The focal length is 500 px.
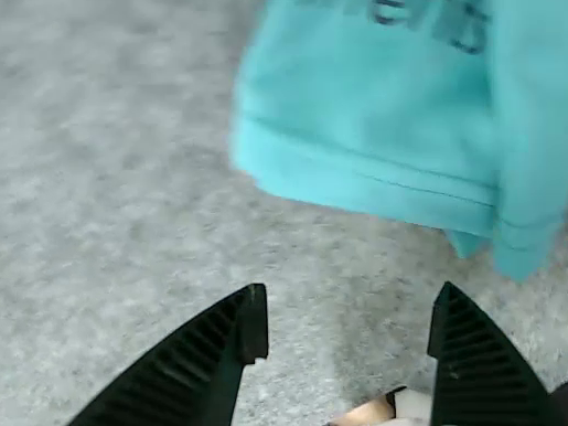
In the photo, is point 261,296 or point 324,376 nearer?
point 261,296

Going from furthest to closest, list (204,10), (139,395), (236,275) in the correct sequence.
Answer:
(236,275)
(204,10)
(139,395)

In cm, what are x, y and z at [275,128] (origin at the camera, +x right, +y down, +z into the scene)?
(-0.3, -2.5, 14.8)

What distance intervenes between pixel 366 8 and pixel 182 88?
0.238 ft

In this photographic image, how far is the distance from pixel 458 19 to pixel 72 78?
0.432ft

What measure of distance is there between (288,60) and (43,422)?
218 mm

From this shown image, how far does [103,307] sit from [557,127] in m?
0.187

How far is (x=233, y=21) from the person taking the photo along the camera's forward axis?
0.565 ft

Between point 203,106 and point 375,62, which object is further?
point 203,106

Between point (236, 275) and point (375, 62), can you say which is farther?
point (236, 275)

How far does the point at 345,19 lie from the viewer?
146mm

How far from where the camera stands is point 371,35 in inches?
5.74

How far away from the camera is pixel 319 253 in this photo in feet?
0.685

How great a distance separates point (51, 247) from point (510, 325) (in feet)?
0.655

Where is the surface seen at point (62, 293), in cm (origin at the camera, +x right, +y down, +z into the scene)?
(-9.6, 3.5, 21.8)

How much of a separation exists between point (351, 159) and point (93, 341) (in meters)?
0.152

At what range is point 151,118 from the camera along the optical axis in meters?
0.187

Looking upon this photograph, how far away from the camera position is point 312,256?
209 millimetres

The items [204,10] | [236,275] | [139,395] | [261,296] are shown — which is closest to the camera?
[139,395]

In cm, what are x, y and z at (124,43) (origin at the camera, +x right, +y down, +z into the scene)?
(-5.6, -5.9, 17.7)

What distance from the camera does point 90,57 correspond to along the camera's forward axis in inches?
7.05

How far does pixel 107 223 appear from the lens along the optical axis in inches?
8.07

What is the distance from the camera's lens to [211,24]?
173 millimetres
